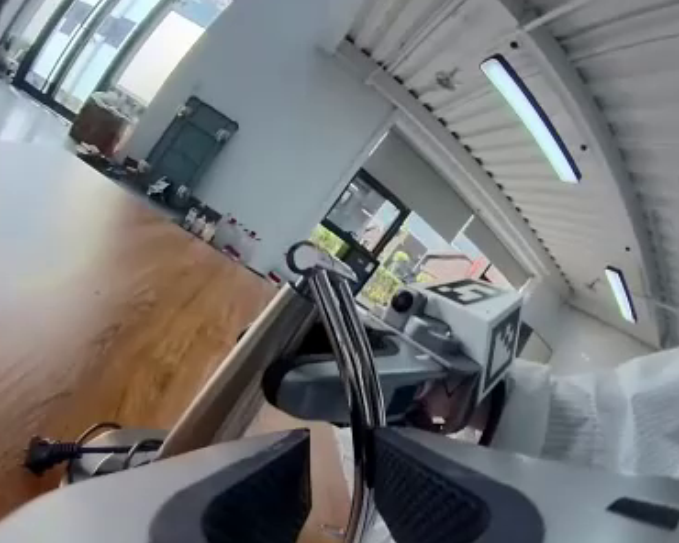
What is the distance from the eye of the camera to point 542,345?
13.419 feet

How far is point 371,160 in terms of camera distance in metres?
3.493

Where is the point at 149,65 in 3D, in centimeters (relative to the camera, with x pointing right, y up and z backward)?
(-242.5, 272.8, -274.9)

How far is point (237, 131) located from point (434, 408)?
135.33 inches

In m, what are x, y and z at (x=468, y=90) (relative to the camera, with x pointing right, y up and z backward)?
(1.275, 1.820, -2.387)

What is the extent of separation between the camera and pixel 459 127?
3058mm

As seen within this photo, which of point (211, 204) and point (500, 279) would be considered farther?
point (500, 279)

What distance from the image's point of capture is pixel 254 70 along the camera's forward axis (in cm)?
276.6

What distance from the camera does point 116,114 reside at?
248.3 cm

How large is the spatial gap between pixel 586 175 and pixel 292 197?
10.218 feet

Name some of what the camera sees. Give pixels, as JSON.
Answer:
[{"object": "thin chrome rod", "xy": [351, 378]}]

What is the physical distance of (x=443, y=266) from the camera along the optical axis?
4.165 metres

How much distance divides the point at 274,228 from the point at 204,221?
2.676 ft

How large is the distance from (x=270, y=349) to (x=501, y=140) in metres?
3.498

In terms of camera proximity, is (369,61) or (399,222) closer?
(369,61)

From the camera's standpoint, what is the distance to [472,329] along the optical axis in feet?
0.551

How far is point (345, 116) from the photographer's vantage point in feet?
10.219

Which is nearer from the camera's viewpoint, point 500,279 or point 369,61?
point 369,61
